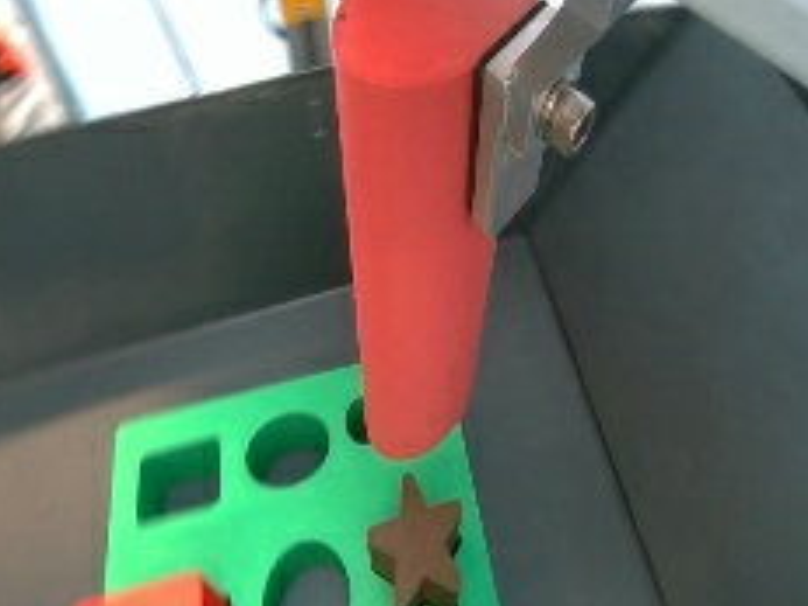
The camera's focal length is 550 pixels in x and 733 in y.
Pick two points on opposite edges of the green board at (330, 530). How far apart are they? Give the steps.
Real size: about 23.2 cm
Edges: (110, 530), (480, 530)
Size in pixels = 480 - 110 = 370 px
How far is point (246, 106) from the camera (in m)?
0.386
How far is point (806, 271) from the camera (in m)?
0.338
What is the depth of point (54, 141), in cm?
36.0
